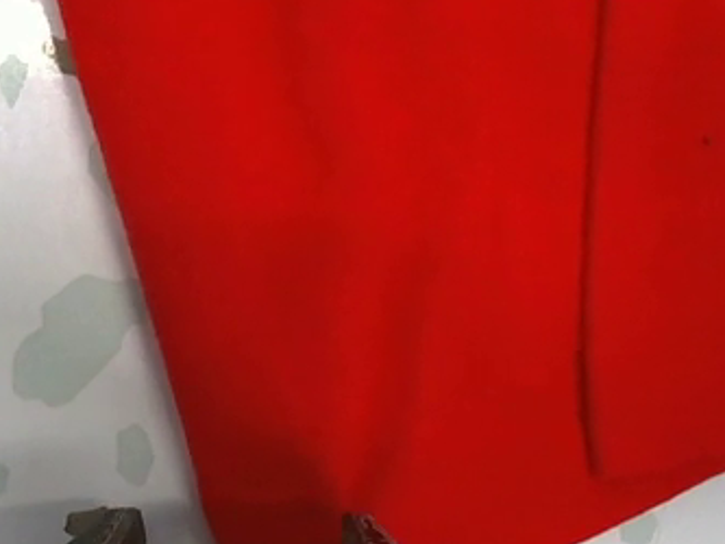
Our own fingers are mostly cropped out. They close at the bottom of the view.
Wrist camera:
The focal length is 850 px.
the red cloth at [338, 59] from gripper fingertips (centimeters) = 8.5
